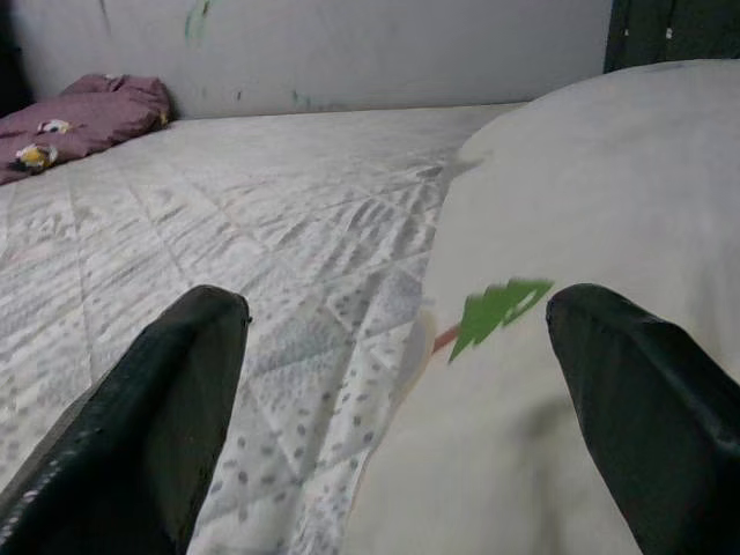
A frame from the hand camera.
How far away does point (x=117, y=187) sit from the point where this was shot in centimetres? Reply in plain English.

Seen from the camera, point (x=117, y=187) lies at a depth of 84.6 cm.

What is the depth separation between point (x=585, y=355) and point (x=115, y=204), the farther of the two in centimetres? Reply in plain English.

The additional distance from the camera to point (x=115, y=204), beyond point (x=585, y=355), is 67.0 cm.

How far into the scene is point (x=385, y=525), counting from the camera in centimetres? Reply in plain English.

The image puts point (x=385, y=525) at a depth of 14.4 cm.

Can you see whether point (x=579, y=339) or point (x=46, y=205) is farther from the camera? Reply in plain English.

Given point (x=579, y=339) and point (x=46, y=205), the farther one from the lens is point (x=46, y=205).

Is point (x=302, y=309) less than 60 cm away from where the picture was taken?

yes

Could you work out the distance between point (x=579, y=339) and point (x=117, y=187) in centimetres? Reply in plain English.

From point (x=579, y=339) to point (x=117, y=187) it is 91.8 cm.

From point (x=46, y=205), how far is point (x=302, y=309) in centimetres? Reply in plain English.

The Euclidean distance from point (x=46, y=205) to point (x=302, y=309) measures 62.7 cm.

